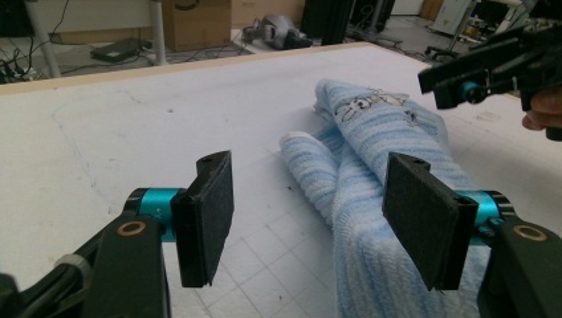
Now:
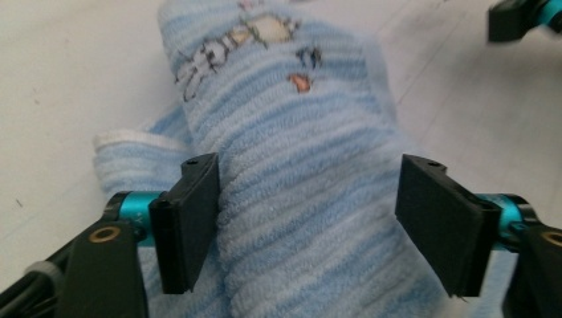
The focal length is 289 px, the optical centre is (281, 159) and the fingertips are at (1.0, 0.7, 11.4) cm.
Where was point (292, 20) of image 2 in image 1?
[400, 99]
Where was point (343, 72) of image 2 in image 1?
[425, 128]
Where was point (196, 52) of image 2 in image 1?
[351, 101]
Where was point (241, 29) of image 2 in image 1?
[376, 97]
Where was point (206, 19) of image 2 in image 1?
[355, 90]
